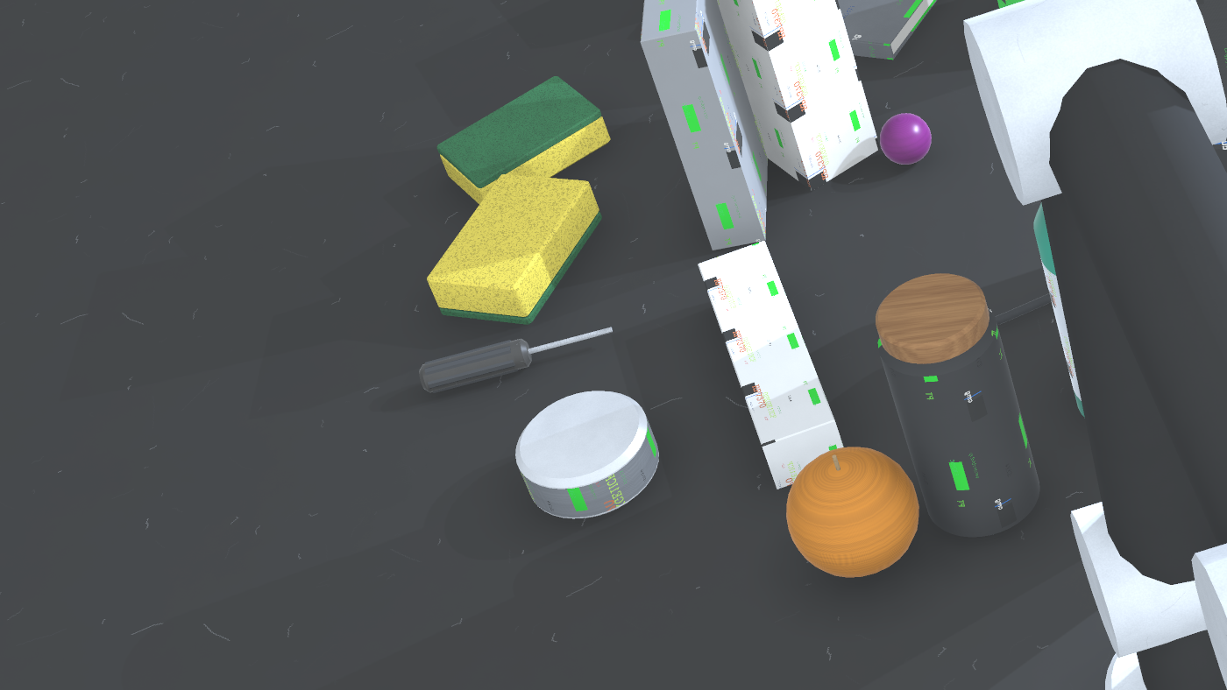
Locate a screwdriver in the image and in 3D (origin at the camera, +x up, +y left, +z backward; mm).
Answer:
[485, 362], at (-12, 84, -1800)

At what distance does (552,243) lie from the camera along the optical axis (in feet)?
6.089

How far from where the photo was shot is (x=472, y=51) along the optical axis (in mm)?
2120

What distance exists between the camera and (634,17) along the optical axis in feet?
6.853

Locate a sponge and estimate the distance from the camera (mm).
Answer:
[514,249], 1854 mm

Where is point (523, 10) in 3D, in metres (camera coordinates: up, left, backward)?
(0.262, 0.070, -2.143)

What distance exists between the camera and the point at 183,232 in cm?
204.8

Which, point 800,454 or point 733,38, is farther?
point 733,38

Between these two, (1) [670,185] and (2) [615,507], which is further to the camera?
(1) [670,185]

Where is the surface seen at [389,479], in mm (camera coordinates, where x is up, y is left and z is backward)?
(-87, 144, -1766)

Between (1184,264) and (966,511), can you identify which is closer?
(1184,264)

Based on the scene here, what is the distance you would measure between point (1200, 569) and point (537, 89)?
1.181 meters

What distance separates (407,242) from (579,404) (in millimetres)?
295

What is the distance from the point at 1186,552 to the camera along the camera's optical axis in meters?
1.297

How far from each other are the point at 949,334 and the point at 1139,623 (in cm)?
22.0

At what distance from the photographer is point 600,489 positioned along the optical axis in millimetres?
1665

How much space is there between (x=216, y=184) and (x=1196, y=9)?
3.848 ft

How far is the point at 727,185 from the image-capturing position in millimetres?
1808

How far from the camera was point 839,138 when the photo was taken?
1853mm
